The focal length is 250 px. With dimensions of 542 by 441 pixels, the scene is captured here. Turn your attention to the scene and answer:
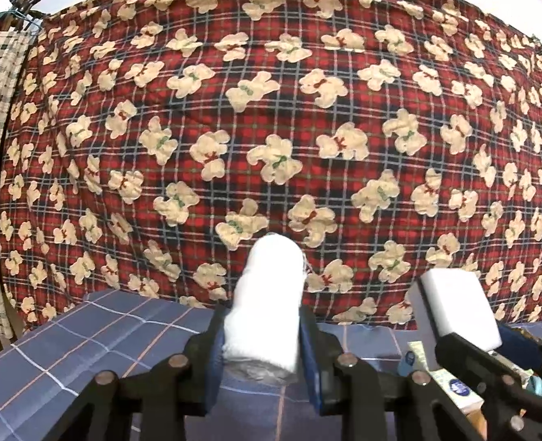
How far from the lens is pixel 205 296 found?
0.41 metres

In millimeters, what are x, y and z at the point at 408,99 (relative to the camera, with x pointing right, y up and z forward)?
(218, 199, 322)

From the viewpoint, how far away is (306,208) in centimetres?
35.3

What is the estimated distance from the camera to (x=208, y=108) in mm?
343

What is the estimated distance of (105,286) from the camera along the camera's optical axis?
438 mm

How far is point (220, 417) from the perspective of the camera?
17.6 centimetres

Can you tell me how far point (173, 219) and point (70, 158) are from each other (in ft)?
0.97

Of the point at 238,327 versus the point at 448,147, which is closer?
the point at 238,327

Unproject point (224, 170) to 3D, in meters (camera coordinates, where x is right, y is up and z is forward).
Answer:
(-0.065, 0.073, 0.350)

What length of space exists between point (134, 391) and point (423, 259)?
1.398 feet

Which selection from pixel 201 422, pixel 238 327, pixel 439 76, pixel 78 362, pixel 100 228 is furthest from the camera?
pixel 100 228

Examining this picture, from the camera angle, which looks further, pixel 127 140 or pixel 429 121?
pixel 127 140

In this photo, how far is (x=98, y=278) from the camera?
43.8cm

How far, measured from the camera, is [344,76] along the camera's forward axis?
0.33 m

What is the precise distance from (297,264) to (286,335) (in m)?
0.04

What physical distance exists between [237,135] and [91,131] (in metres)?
0.29

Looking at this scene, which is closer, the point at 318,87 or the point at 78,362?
the point at 78,362

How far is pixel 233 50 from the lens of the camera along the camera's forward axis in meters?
0.35

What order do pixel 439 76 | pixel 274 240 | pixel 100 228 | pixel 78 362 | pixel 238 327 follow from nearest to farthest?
1. pixel 238 327
2. pixel 274 240
3. pixel 78 362
4. pixel 439 76
5. pixel 100 228

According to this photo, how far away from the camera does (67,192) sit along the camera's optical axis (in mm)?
421

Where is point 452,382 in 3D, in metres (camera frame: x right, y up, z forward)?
(0.190, -0.156, 0.163)

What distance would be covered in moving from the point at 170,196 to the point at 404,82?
42.6 centimetres

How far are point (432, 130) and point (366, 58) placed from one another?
0.524 ft
